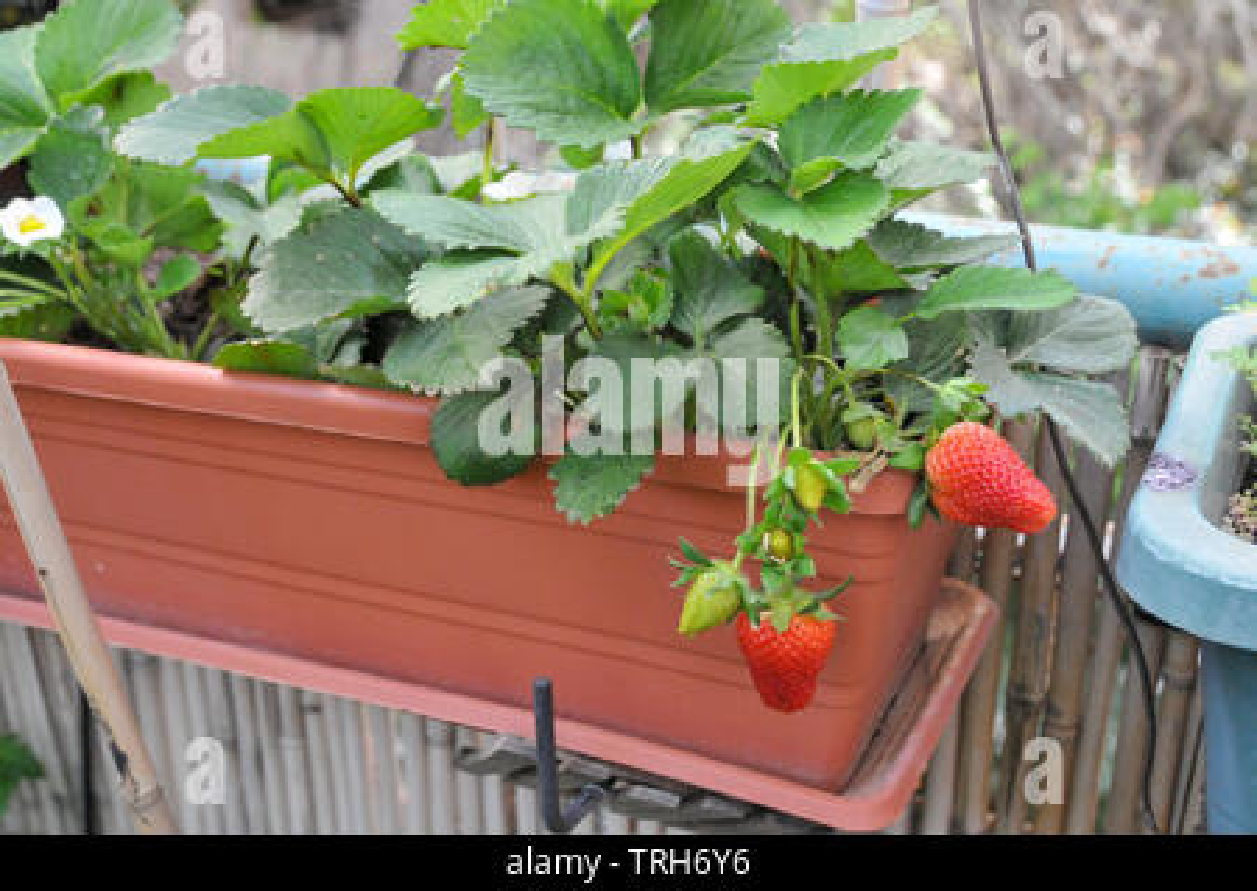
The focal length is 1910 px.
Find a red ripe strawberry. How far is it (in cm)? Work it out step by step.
Position in the image: (987, 481)
Endpoints: (934, 448), (1048, 523)
Size in the image = √((1048 − 934)² + (523 − 448)²) = 136 px
True size ≈ 4.4 cm
Distance = focal length × true size ÷ size in the image = 1910 × 4.4 ÷ 136 = 61.8 cm
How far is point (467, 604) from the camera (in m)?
0.703
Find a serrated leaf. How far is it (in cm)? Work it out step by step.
Position in the image: (331, 129)
Endpoints: (199, 155), (442, 113)
Size in the image = √((442 − 199)² + (155 − 113)²) = 247 px
True size ≈ 8.7 cm
Distance = focal length × true size ÷ size in the image = 1910 × 8.7 ÷ 247 = 67.3 cm
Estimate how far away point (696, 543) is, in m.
0.656
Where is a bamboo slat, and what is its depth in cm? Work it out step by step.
Position in the image: (987, 671)
Endpoints: (967, 833), (1018, 425)
Size in the image = √((1018 − 967)² + (833 − 425)²) = 411 px
True size ≈ 18.2 cm
Distance = focal length × true size ÷ size in the image = 1910 × 18.2 ÷ 411 = 84.6 cm
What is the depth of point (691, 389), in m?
0.634
